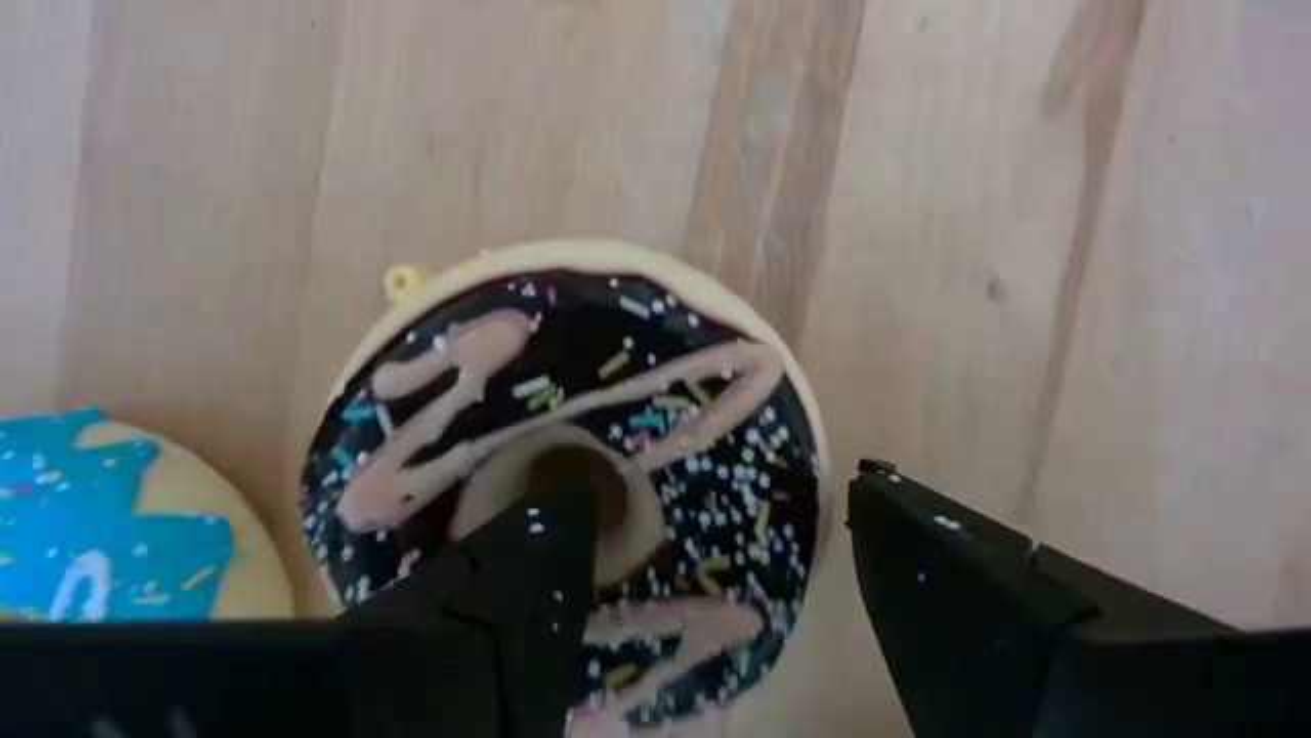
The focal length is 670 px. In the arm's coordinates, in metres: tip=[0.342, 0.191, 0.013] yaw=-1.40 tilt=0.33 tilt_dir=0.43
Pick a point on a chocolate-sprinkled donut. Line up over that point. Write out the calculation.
Chocolate-sprinkled donut: pixel (717, 488)
Spot straight below the gripper: (723, 484)
Offset right in the image: about -0.001 m
Offset up in the image: about 0.002 m
Image right, in the arm's axes = (cos(yaw), sin(yaw)) = (cos(-1.40), sin(-1.40)) = (0.170, -0.985)
Image up, in the arm's axes = (-sin(yaw), cos(yaw)) = (0.985, 0.170)
Move = offset right * image right + offset up * image up = -0.001 * (0.170, -0.985) + 0.002 * (0.985, 0.170) = (0.002, 0.001) m
New position = tip + move = (0.342, 0.191) + (0.002, 0.001) = (0.344, 0.192) m
Distance to move = sqrt(0.002^2 + 0.001^2) = 0.002 m
Lined up before moving (within 0.02 m)? 0.002 < 0.02, so yes
